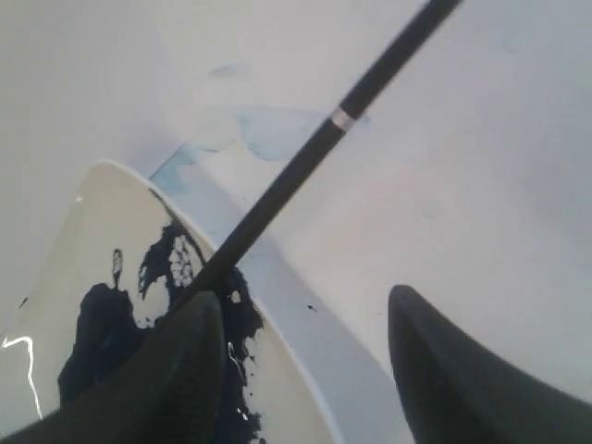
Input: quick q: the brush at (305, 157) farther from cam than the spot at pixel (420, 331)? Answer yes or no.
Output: yes
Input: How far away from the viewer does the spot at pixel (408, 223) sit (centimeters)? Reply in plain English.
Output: The range from the camera to the spot at pixel (408, 223) is 19.2 cm.
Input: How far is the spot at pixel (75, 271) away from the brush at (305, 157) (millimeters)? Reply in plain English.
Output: From the spot at pixel (75, 271) to the brush at (305, 157) it is 192 mm.
